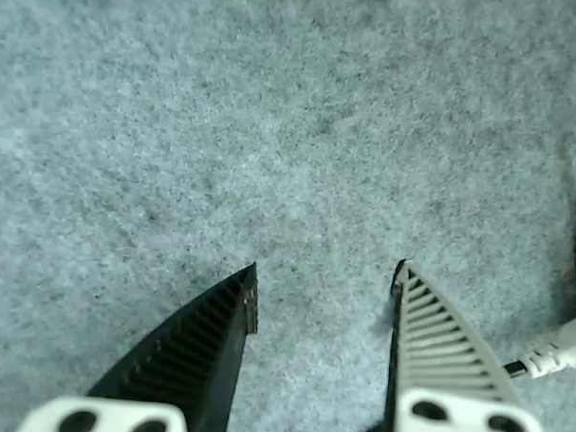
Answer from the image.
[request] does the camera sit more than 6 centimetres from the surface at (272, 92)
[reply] yes
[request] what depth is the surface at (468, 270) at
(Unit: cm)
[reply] 15.9
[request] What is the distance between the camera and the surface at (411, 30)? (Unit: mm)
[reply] 133
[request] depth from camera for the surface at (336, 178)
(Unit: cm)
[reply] 13.9
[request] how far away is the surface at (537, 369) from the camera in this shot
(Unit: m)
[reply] 0.165
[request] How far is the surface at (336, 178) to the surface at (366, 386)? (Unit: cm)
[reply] 8.0
